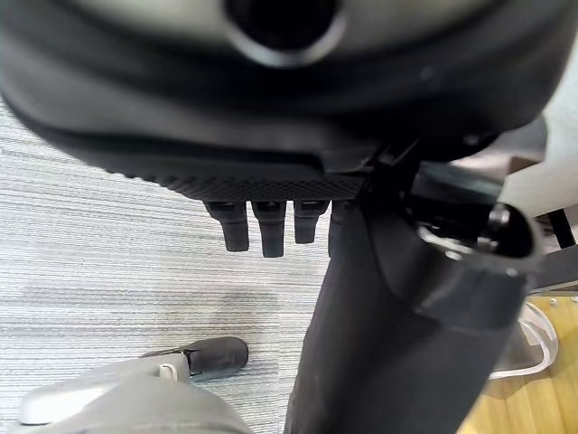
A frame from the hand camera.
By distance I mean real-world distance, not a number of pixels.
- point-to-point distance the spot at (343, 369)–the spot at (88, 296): 59 centimetres
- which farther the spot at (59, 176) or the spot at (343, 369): The spot at (59, 176)
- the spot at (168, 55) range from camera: 4 centimetres
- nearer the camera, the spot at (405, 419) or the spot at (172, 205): The spot at (405, 419)
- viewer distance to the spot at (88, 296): 49 centimetres
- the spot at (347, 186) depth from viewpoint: 8 centimetres
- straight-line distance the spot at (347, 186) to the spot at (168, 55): 5 centimetres
